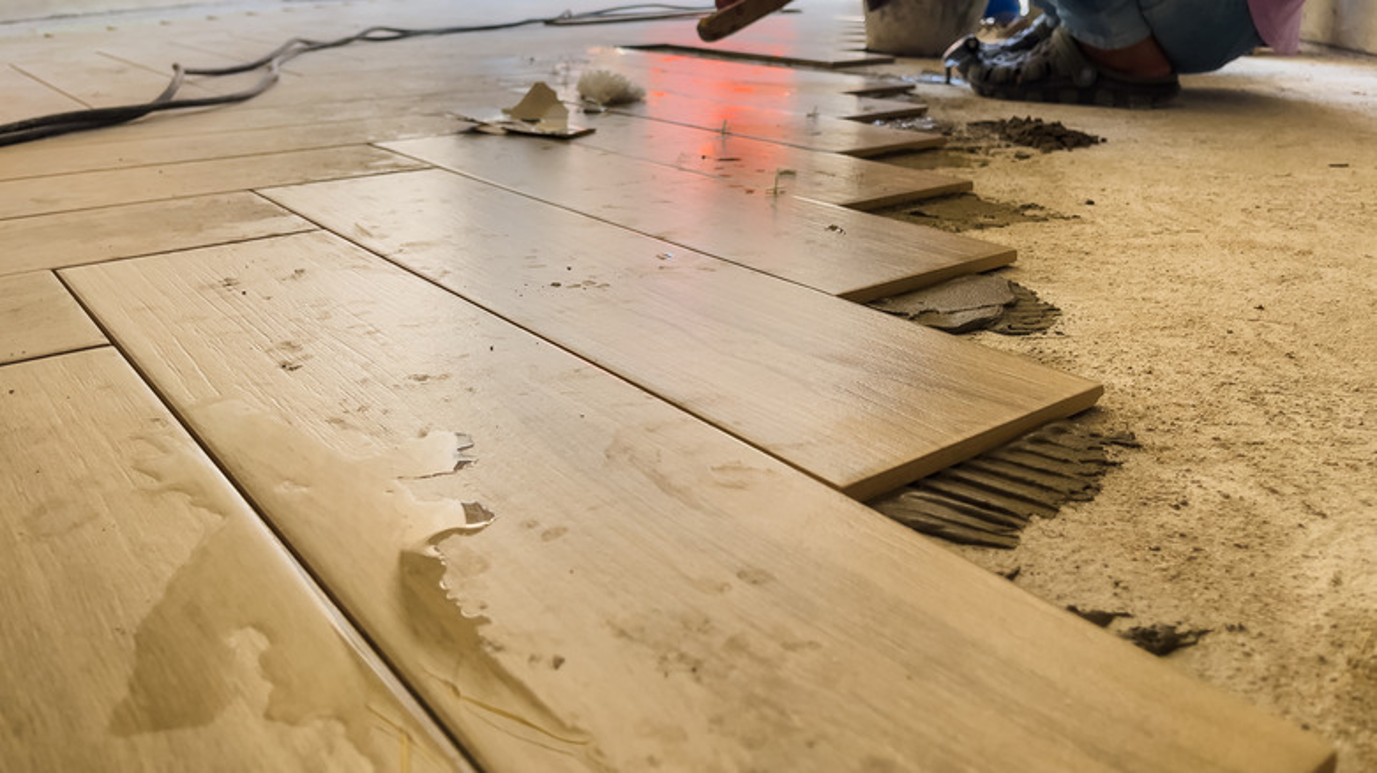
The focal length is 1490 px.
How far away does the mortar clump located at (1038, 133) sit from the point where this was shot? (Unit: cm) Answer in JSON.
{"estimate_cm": 159.5}

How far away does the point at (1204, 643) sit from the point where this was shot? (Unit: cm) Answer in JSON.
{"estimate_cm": 65.8}

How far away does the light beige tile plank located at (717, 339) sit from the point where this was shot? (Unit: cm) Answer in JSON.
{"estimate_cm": 91.0}

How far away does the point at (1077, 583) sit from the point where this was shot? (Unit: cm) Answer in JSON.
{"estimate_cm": 69.4}

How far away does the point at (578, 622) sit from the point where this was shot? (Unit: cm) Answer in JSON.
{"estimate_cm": 64.6}

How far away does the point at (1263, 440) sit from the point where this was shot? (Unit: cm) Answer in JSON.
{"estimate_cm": 80.7}

